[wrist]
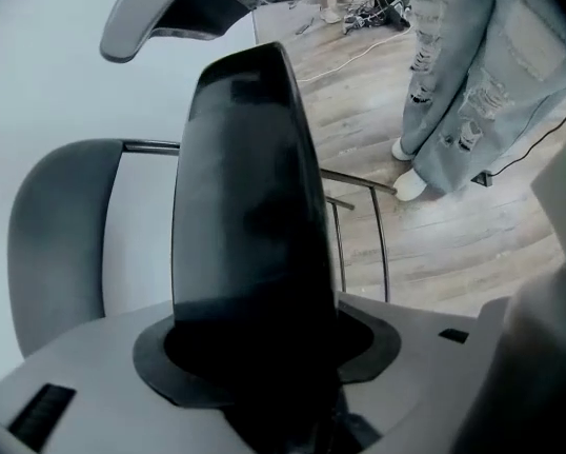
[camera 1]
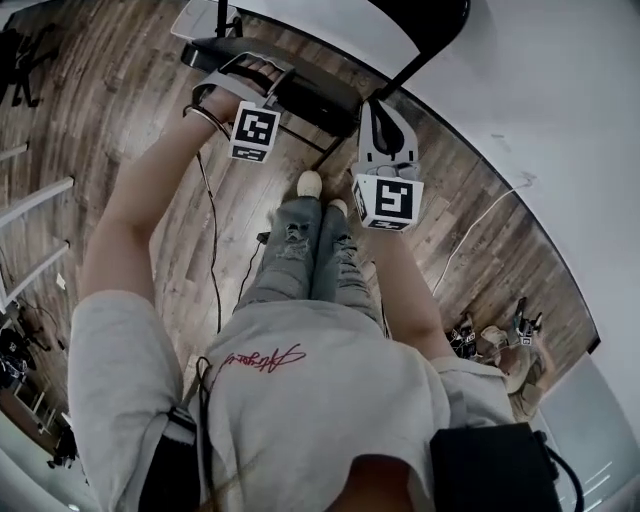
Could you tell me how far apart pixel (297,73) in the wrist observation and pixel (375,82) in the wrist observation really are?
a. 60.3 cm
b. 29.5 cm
a. 60.3 cm

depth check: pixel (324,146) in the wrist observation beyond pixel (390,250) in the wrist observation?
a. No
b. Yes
b. Yes

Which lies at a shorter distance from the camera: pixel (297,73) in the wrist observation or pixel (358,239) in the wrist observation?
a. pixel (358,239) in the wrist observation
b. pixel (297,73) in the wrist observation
a. pixel (358,239) in the wrist observation

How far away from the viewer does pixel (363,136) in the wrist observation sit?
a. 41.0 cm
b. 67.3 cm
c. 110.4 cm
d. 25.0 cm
b. 67.3 cm

